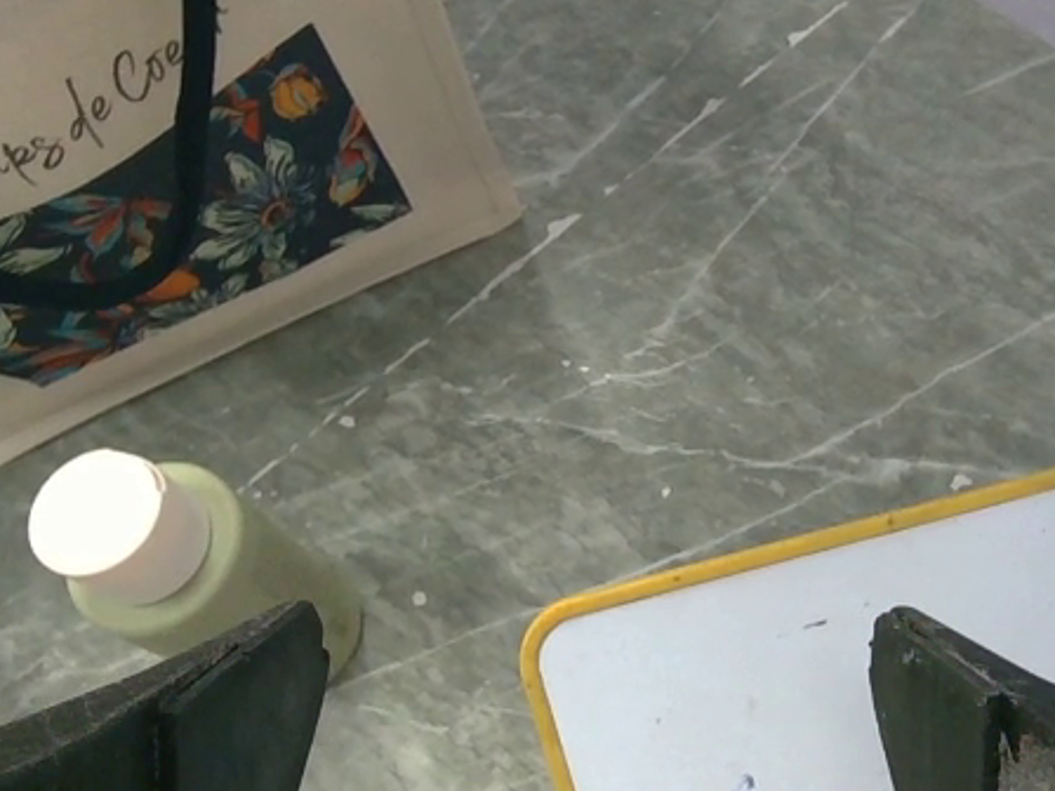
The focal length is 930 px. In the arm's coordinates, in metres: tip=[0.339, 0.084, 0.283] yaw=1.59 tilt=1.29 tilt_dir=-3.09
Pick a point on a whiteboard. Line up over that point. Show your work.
Whiteboard: at (804, 730)
Where the gripper would land: (684, 761)
Error right in the image ≈ 0.039 m
Error up in the image ≈ 0.009 m
Image right, in the arm's axes = (cos(yaw), sin(yaw)) = (cos(1.59), sin(1.59)) = (-0.019, 1.000)
Image up, in the arm's axes = (-sin(yaw), cos(yaw)) = (-1.000, -0.019)
Move = error right * image right + error up * image up = 0.039 * (-0.019, 1.000) + 0.009 * (-1.000, -0.019) = (-0.010, 0.039) m
New position = tip + move = (0.339, 0.084) + (-0.010, 0.039) = (0.329, 0.123) m
Length of the move = sqrt((-0.010)^2 + 0.039^2) = 0.040 m
Lined up before the move (within 0.02 m)? 0.040 >= 0.02, so no
